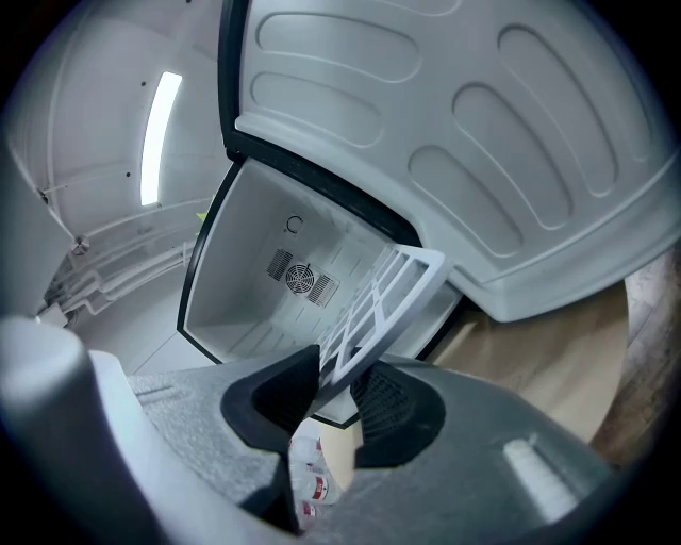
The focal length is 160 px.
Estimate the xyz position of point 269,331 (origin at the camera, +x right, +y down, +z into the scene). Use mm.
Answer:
(-206, 185, 440)

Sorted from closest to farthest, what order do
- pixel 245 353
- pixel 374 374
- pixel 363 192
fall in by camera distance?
pixel 374 374 < pixel 363 192 < pixel 245 353

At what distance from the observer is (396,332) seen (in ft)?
0.247

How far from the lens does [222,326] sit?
1.128 feet

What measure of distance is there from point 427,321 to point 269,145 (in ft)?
1.175

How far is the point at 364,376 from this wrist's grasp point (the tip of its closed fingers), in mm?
32

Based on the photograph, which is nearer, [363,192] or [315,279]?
[363,192]

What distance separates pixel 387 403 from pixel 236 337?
408 mm

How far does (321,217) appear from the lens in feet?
1.366

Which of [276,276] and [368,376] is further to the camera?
[276,276]

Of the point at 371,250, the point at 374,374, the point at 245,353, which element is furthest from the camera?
the point at 371,250

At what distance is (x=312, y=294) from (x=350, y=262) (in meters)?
0.145

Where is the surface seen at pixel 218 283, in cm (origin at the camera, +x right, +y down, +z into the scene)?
(-27.7, 3.3, 32.0)

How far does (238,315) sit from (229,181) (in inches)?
14.12

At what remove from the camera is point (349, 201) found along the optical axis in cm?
16.7

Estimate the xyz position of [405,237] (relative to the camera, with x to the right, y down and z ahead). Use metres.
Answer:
(0.074, -0.035, 0.170)

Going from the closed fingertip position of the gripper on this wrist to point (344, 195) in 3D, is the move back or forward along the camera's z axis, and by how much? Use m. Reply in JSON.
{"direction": "forward", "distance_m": 0.058}

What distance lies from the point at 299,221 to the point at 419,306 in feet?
1.351

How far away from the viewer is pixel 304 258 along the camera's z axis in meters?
0.445

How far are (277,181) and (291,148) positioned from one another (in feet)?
0.370

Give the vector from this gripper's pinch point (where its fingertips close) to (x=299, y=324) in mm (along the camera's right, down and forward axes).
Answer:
(-117, 118, 375)

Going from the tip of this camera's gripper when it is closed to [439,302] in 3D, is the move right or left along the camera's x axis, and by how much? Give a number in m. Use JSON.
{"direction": "right", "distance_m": 0.186}

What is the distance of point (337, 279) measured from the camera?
0.456 metres

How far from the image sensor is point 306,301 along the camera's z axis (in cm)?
46.8

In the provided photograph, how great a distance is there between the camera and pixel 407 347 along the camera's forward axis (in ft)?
0.896

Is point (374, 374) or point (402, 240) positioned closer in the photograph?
point (374, 374)

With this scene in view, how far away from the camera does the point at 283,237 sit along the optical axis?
435 mm
